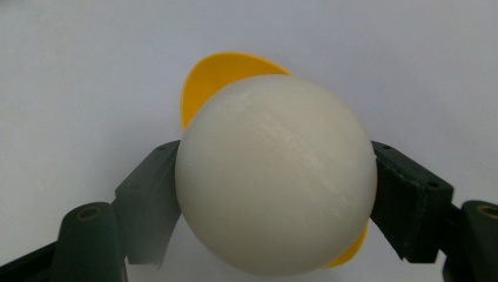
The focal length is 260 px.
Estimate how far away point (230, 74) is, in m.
0.16
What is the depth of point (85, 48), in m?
0.22
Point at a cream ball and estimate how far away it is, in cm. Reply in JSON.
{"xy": [275, 173], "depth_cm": 7.1}
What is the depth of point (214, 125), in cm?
7.7
